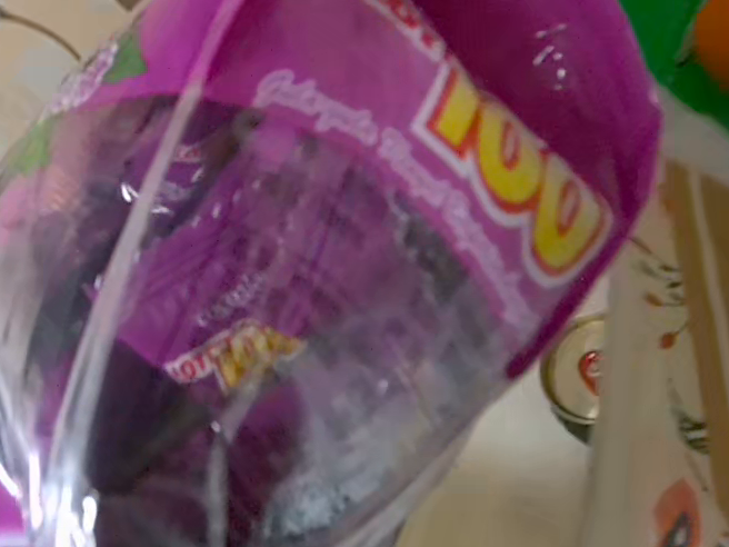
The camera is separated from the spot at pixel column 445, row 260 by 4 in.
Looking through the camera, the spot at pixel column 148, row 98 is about 3 in away.
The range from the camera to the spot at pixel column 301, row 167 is 3 in.
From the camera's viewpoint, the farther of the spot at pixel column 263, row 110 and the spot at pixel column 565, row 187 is the spot at pixel column 565, row 187.
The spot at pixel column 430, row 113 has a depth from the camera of 3 in.
